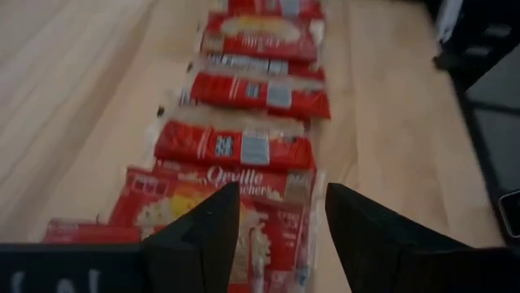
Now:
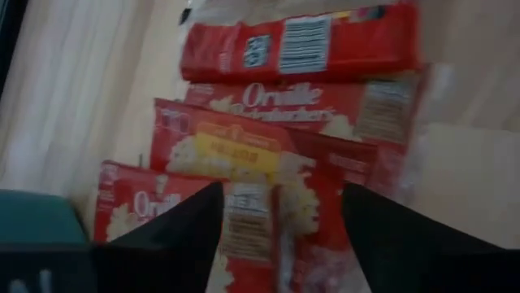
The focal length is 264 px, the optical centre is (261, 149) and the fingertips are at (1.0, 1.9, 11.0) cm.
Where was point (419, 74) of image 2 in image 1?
[313, 172]
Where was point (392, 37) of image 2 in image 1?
[301, 152]
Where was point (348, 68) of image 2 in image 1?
[280, 165]
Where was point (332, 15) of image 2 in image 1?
[269, 135]
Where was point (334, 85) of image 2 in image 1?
[269, 173]
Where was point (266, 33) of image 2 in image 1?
[230, 136]
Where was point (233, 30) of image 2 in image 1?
[206, 130]
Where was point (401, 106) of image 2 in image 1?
[306, 188]
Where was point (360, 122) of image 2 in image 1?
[286, 196]
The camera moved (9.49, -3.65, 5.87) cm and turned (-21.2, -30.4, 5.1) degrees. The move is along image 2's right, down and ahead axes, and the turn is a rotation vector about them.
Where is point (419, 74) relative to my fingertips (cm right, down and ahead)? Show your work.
Same point in image 1: (313, 172)
Lens distortion: small
With the camera's turn undone = (313, 172) rotated by (21.2, 30.4, -5.1) degrees = (502, 46)
Shift in x = 502 − 419 = 83 px
Pixels from centre = 502 − 261 = 241 px
Depth = (focal length × move right − pixels from centre × move ahead) ÷ shift = (264 × 9.49 − 241 × 5.87) ÷ 83 = (2505.36 − 1414.67) ÷ 83 = 1090.69 ÷ 83 = 13.1 cm
Right of the camera = (x − centre x) × depth ÷ focal length = (419 − 261) × 13.1 ÷ 264 = 7.8 cm
Down from the camera = (y − centre y) × depth ÷ focal length = (74 − 149) × 13.1 ÷ 264 = -3.7 cm
Offset = (right, down, depth) − fingertips = (7.8, -3.7, 13.1) − (1.0, 1.9, 11.0) = (6.8, -5.6, 2.1) cm
If I closed now, would that point be between the fingertips? no
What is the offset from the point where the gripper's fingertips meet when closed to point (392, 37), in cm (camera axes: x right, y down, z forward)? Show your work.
Same point in image 1: (301, 152)
Lens distortion: small
With the camera's turn undone = (301, 152) rotated by (21.2, 30.4, -5.1) degrees = (483, 20)
Shift in x = 483 − 392 = 91 px
Pixels from centre = 483 − 261 = 222 px
Depth = (focal length × move right − pixels from centre × move ahead) ÷ shift = (264 × 9.49 − 222 × 5.87) ÷ 91 = (2505.36 − 1303.14) ÷ 91 = 1202.22 ÷ 91 = 13.2 cm
Right of the camera = (x − centre x) × depth ÷ focal length = (392 − 261) × 13.2 ÷ 264 = 6.5 cm
Down from the camera = (y − centre y) × depth ÷ focal length = (37 − 149) × 13.2 ÷ 264 = -5.6 cm
Offset = (right, down, depth) − fingertips = (6.5, -5.6, 13.2) − (1.0, 1.9, 11.0) = (5.5, -7.5, 2.2) cm
If I closed now, would that point be between the fingertips? no
